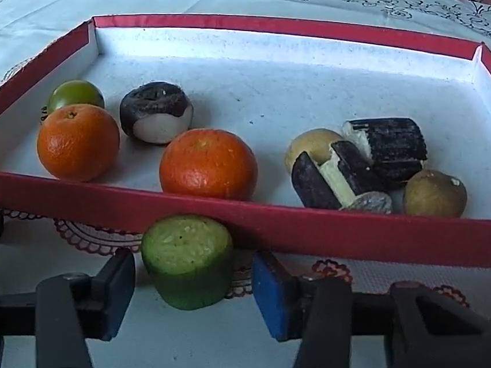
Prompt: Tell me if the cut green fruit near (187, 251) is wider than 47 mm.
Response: No

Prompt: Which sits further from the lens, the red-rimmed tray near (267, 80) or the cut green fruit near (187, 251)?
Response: The red-rimmed tray

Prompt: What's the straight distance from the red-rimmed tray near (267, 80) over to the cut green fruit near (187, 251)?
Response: 0.180 m

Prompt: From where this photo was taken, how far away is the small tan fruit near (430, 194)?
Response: 0.162 m

